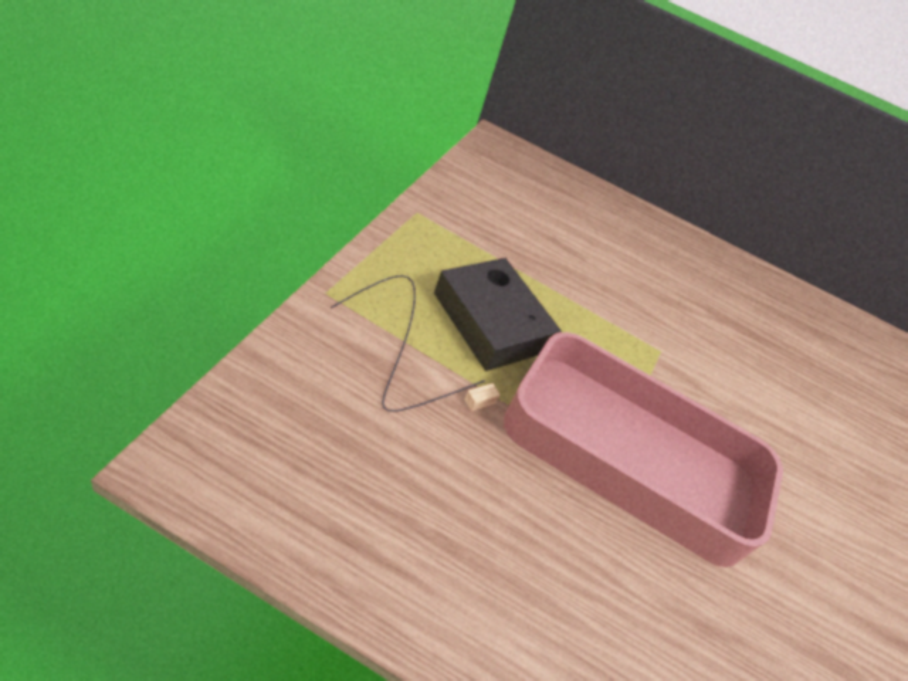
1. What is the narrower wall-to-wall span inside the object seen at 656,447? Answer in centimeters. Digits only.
17.3
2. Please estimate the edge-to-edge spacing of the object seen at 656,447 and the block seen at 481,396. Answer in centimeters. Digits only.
1.9
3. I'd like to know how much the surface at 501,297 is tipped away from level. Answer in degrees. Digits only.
0
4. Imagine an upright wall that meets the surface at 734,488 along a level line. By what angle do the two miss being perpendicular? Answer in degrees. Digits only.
0
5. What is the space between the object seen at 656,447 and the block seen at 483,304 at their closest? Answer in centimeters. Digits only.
1.1
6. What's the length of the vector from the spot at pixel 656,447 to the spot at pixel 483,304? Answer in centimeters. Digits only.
33.3
